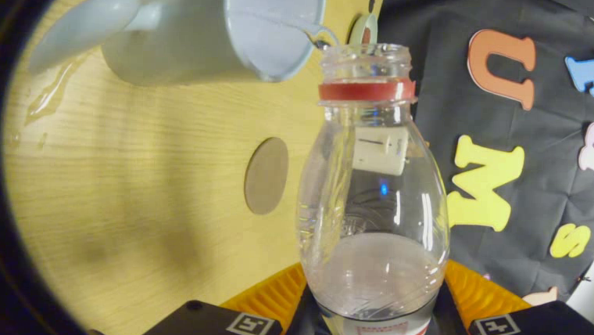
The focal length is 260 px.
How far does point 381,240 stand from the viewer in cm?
8.0

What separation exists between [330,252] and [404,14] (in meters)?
0.98

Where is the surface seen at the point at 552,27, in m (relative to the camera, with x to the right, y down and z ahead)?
(1.034, -0.735, 0.514)

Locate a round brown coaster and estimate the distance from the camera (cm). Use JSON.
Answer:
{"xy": [267, 175], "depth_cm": 32.4}

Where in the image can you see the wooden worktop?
(127,222)

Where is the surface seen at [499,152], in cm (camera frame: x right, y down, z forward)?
(68.7, -5.9, 67.8)

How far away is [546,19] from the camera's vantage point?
20.14 inches

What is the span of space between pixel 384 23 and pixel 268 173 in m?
0.79

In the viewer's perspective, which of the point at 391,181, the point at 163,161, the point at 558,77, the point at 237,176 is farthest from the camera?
the point at 558,77

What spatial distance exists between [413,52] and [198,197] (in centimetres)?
83.2

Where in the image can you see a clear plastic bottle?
[375,214]

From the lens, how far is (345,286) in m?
0.09

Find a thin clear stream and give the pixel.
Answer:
(320, 43)

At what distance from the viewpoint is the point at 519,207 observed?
2.209 ft

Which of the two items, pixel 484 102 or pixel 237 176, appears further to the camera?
pixel 484 102

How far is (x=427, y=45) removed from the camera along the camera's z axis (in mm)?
703

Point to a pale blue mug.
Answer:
(212, 12)

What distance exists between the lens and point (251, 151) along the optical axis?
284 mm

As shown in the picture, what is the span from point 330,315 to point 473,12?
1117 millimetres

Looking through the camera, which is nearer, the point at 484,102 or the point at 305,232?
the point at 305,232

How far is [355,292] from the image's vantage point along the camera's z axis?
86 mm

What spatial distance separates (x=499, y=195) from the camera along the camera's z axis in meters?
0.69
